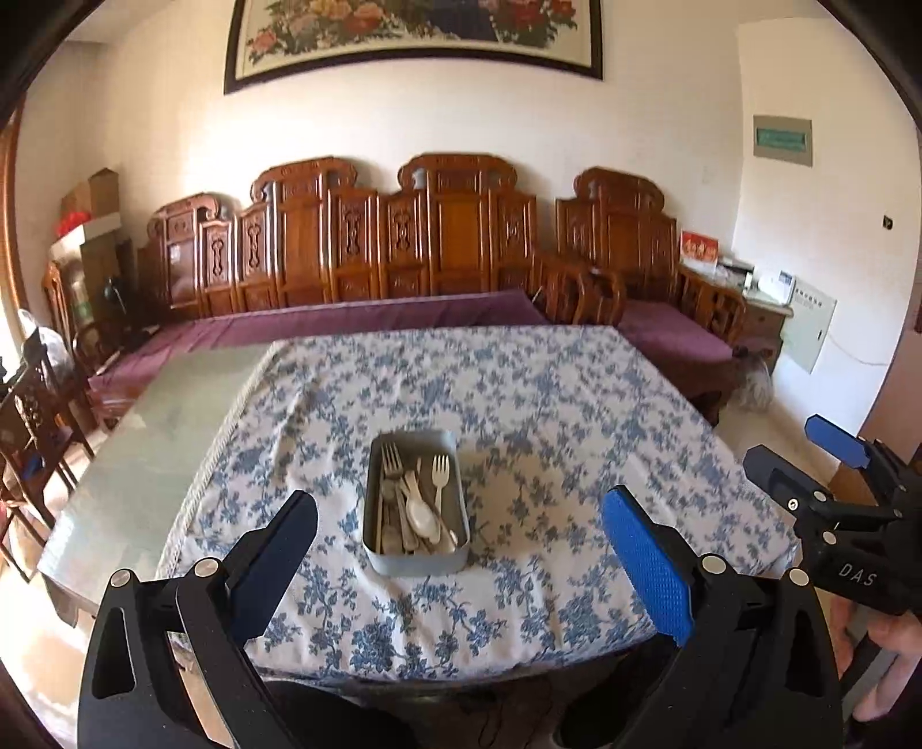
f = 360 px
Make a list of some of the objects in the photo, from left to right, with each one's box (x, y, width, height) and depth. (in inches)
wooden sofa: [138, 154, 598, 248], 56.1 in
blue floral tablecloth: [158, 327, 638, 355], 24.8 in
gray rectangular tray: [362, 430, 108, 147], 20.9 in
metal fork: [381, 442, 23, 38], 20.2 in
white plastic spoon: [403, 471, 38, 73], 16.3 in
metal fork: [432, 455, 18, 61], 20.3 in
wooden chair: [556, 167, 190, 179], 57.7 in
wooden armchair: [557, 168, 189, 256], 52.0 in

